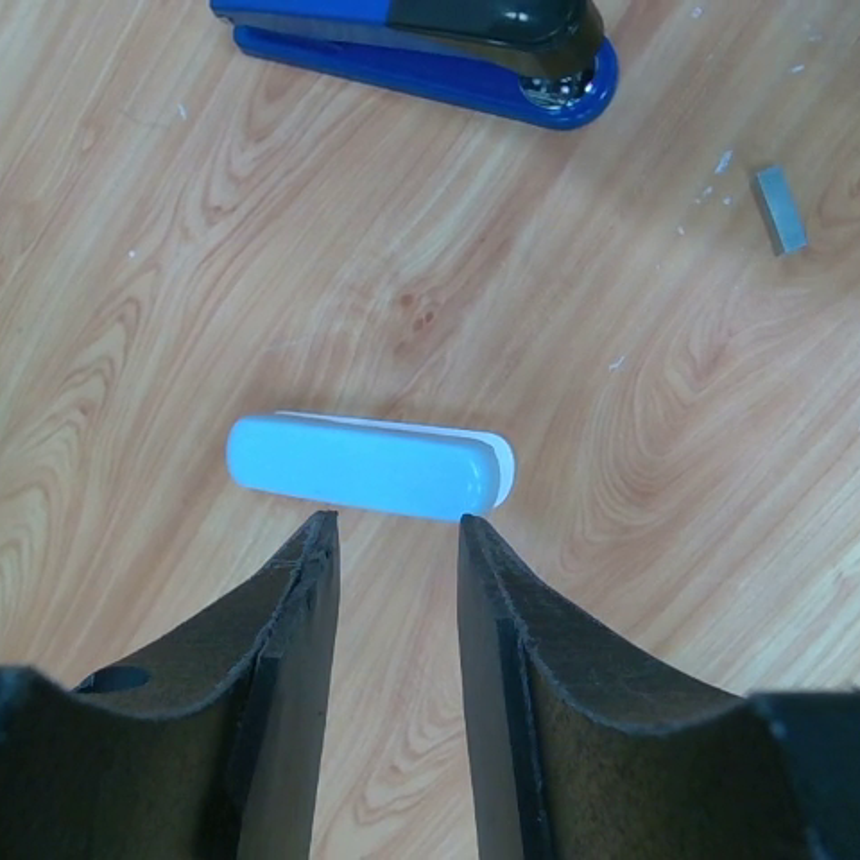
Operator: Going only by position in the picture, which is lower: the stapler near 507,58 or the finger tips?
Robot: The finger tips.
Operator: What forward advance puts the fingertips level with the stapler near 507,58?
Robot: Around 6.5 inches.
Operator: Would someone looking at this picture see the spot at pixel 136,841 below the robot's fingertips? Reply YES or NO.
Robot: YES.
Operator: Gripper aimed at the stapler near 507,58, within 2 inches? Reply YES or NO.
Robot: YES.
